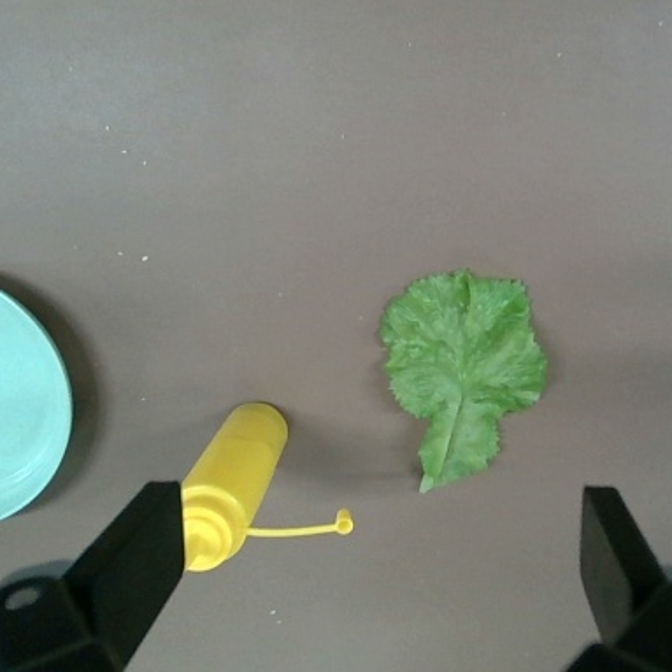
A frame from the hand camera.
Question: Which way should the camera turn, left or right, for the leaf to leave the frame before whatever is at the centre of the current view does?
A: left B: right
Answer: A: left

Question: Viewing this image upside down (turned, not mirrored), which side of the leaf is the yellow squeeze bottle near (225, 486) on, right or left?
A: right B: left
Answer: A: right

Question: Gripper's leading side when heading for the yellow squeeze bottle near (225, 486), camera view: right or left?
A: left B: right
Answer: A: left

